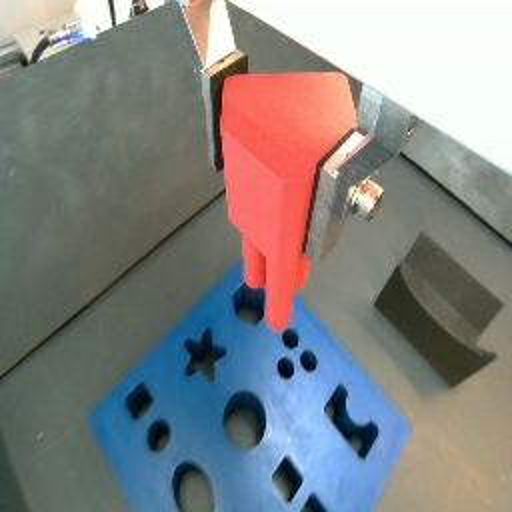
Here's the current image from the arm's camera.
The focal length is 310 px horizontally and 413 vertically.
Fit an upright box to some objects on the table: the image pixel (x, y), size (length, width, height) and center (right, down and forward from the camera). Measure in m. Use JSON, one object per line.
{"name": "black curved block", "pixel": [443, 311], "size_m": [0.117, 0.108, 0.064], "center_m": [0.238, 0.044, 0.404]}

